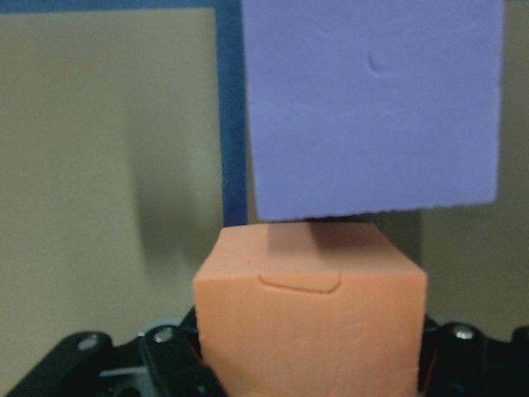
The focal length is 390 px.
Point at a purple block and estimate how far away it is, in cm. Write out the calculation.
Location: (372, 107)
Endpoints: (249, 110), (499, 110)
Apparent size = 499 - 249 = 250 px
True size ~ 5.8 cm
Distance from the camera = focal length * true size / apparent size = 390 * 5.8 / 250 = 9.0 cm
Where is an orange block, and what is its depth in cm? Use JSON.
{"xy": [310, 318], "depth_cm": 10.4}
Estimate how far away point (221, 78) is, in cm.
14.9
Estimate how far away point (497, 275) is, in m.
0.162
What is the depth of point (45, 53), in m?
0.149
